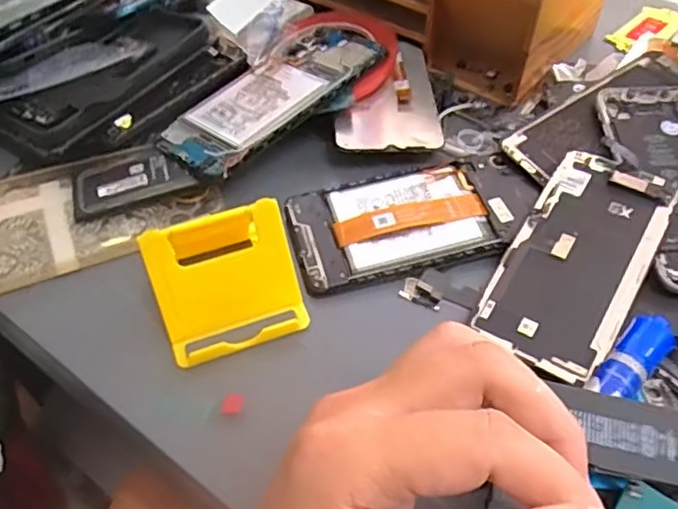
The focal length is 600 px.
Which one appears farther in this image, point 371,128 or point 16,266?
point 371,128

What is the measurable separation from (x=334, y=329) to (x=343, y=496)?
14.8 cm

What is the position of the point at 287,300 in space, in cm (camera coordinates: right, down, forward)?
(-2.7, 2.5, 32.2)

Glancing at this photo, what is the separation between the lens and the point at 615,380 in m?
0.271

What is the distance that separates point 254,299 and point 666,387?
0.677 feet

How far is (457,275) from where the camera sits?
33.4 cm

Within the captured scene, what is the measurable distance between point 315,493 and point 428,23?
35.0cm

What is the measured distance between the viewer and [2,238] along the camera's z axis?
354mm

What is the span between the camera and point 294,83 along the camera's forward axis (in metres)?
0.402

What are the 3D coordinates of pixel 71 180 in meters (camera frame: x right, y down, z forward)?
(-0.169, -0.047, 0.379)

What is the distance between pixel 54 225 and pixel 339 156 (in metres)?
0.182

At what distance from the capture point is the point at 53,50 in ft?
1.473

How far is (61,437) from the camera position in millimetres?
978

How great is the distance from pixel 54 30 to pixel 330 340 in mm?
323

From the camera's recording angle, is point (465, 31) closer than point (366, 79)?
No

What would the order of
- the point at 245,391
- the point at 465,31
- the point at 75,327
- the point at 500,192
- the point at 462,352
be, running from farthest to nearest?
the point at 465,31 > the point at 500,192 > the point at 75,327 > the point at 245,391 > the point at 462,352

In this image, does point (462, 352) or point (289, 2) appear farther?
point (289, 2)

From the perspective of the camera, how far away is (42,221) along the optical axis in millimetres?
366

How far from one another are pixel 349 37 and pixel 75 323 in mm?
267

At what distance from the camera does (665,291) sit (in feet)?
1.035

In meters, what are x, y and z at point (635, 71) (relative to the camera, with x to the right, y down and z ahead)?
(0.202, -0.124, 0.410)

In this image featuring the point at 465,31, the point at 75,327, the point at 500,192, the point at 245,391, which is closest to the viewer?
the point at 245,391

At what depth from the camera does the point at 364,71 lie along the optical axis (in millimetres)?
404
